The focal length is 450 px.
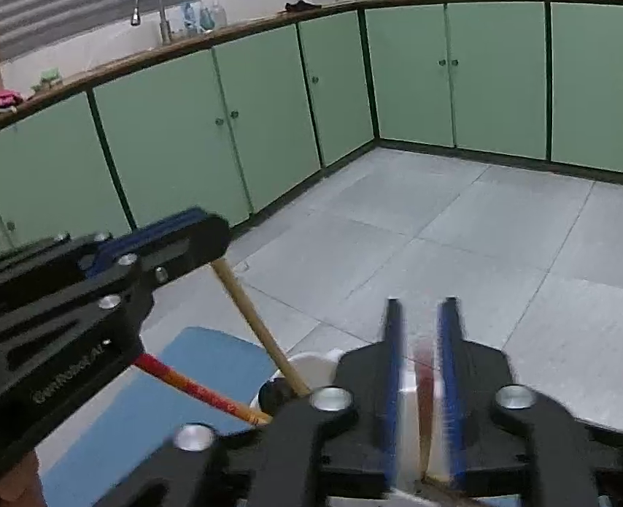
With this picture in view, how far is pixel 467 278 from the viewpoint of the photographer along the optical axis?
4.290ft

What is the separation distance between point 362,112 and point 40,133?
1566mm

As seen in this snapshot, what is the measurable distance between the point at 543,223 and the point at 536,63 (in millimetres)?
683

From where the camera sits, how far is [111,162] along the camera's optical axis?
4.540ft

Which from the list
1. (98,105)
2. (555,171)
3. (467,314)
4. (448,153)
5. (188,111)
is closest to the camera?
(467,314)

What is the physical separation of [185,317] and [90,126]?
26.91 inches

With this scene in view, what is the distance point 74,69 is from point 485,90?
5.971ft

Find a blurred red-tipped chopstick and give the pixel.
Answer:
[421,400]

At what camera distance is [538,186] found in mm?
1651

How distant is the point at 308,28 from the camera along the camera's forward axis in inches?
70.73

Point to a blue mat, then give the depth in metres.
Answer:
(155, 411), 0.460 metres

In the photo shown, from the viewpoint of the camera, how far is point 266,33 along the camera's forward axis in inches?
64.72

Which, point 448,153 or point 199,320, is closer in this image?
point 199,320

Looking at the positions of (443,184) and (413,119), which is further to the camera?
(413,119)

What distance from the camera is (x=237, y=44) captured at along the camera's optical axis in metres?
1.565

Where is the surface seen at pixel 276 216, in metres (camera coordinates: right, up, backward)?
(-0.149, 0.153, -1.910)

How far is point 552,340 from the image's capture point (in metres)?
1.012

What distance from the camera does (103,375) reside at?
10.7 centimetres

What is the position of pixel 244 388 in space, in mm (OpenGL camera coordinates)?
(-77, -144, -465)
